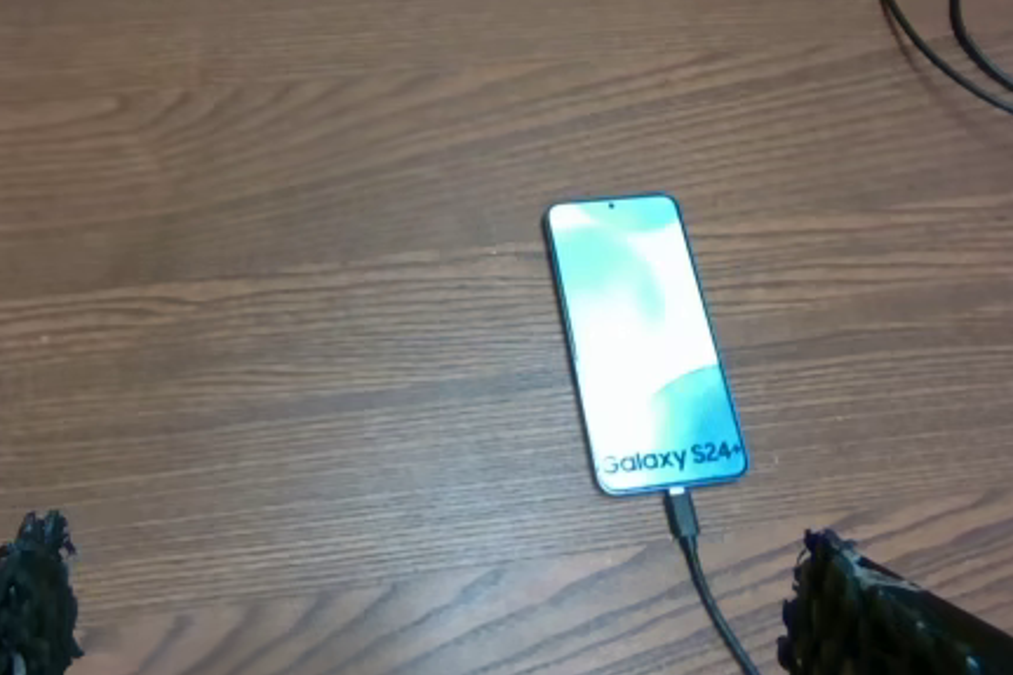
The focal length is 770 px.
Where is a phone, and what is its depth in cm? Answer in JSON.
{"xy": [666, 445], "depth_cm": 36.8}
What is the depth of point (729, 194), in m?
0.44
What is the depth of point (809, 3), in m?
0.50
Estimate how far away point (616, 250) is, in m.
0.41
